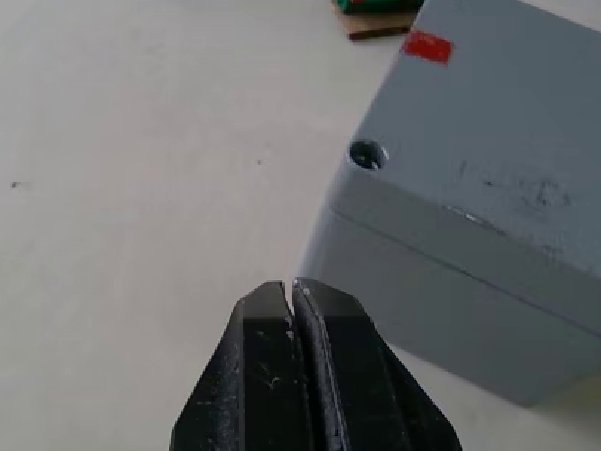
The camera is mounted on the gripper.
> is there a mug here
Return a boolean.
False
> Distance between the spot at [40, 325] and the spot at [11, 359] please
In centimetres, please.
1.1 cm
